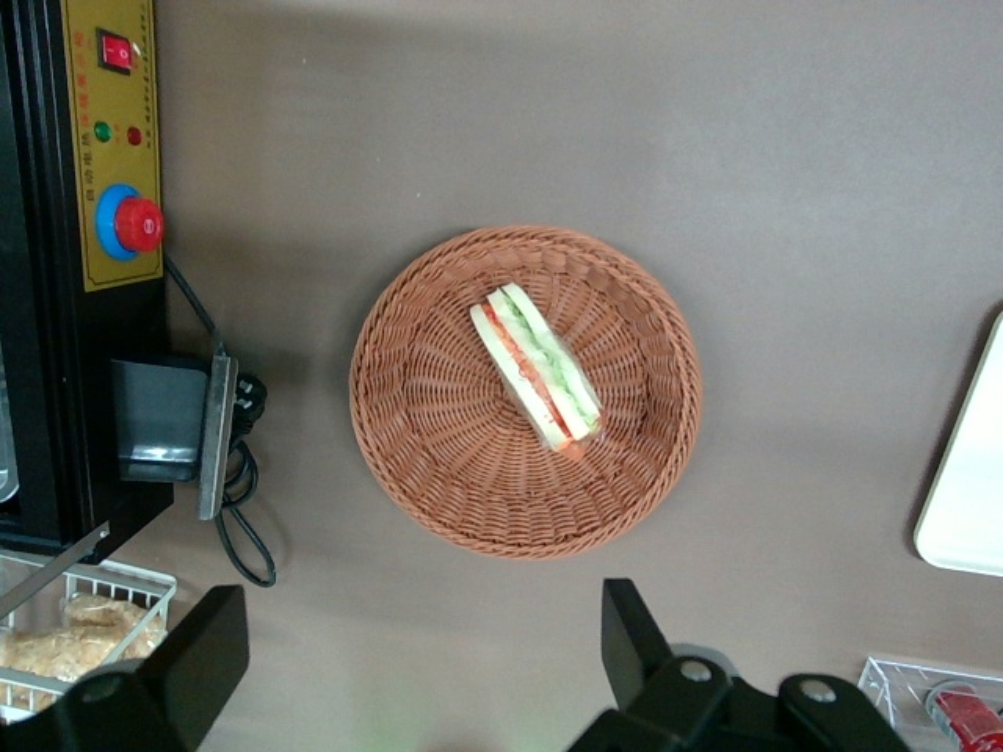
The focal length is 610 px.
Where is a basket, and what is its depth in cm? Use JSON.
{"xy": [423, 470], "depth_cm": 56.2}
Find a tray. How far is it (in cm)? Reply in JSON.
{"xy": [964, 470], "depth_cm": 55.2}
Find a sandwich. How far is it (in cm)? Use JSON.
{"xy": [536, 367], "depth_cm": 45.8}
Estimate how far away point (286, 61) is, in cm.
49.2
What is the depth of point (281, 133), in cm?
50.8
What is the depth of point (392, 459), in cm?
54.1
